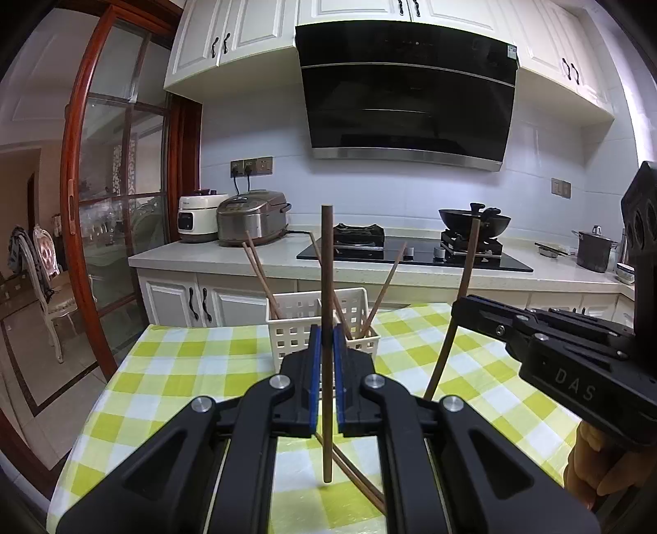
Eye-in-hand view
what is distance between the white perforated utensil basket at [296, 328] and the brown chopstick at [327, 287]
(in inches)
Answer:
7.7 inches
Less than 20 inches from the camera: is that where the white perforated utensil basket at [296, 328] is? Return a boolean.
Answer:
true
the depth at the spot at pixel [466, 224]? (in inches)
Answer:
31.2 inches
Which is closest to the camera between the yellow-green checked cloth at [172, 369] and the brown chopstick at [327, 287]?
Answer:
the brown chopstick
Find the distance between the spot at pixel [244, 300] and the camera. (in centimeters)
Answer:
80.5 centimeters
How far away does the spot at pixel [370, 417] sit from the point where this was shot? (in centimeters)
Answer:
6.8 centimeters
